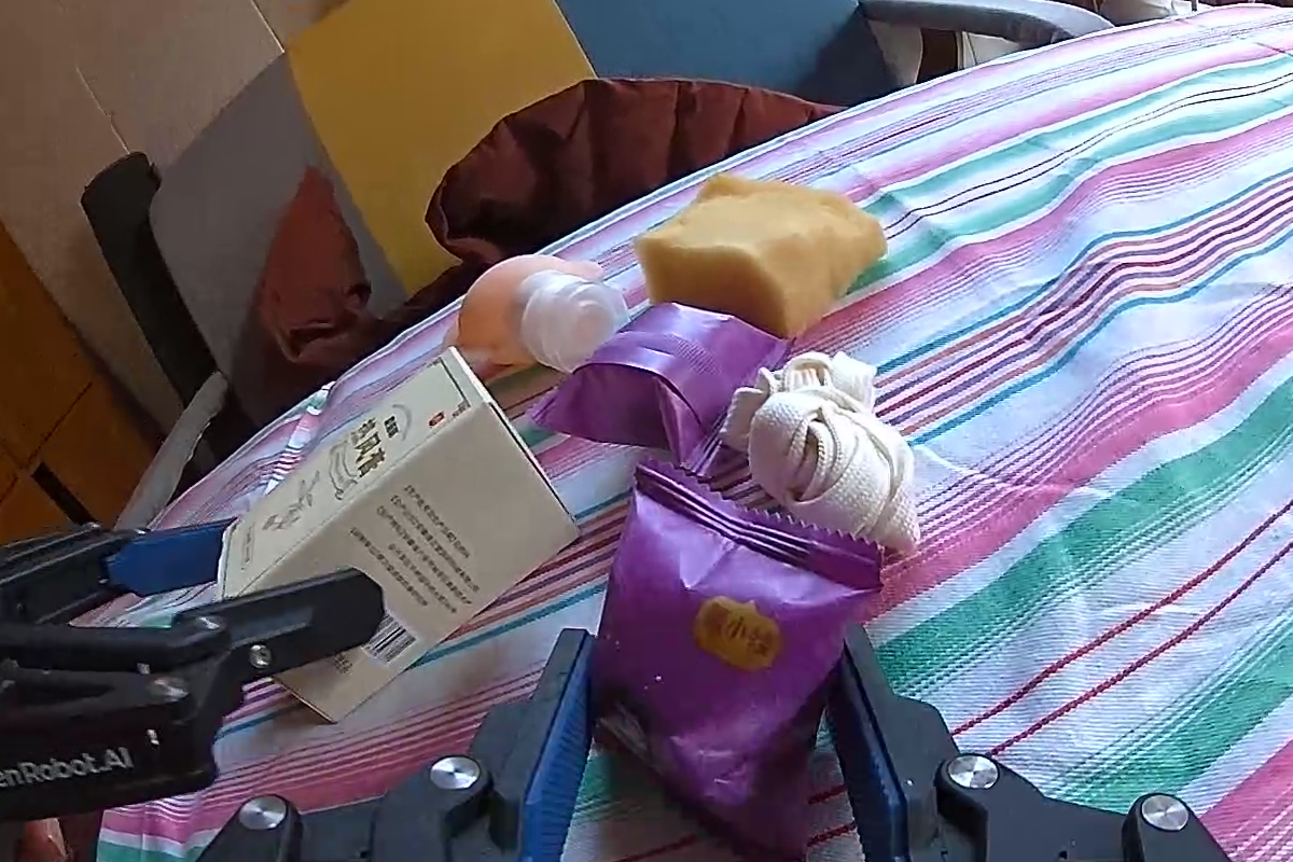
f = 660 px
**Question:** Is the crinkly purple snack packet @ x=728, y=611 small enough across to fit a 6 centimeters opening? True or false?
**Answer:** true

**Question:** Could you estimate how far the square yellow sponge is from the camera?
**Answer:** about 19.8 centimeters

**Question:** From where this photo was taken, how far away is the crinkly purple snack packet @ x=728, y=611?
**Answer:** about 9.9 centimeters

